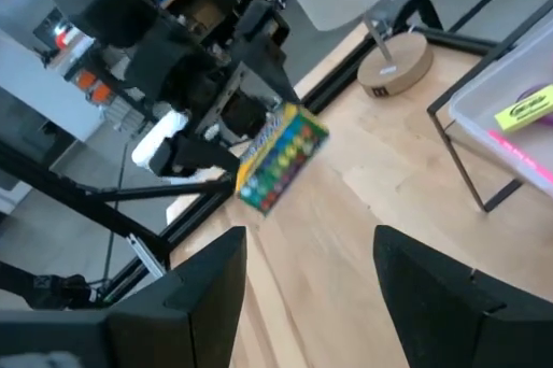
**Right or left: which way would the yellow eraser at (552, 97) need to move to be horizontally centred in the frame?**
left

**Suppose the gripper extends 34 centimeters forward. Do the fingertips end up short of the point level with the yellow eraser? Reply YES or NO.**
NO.

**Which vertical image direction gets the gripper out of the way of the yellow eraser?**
down

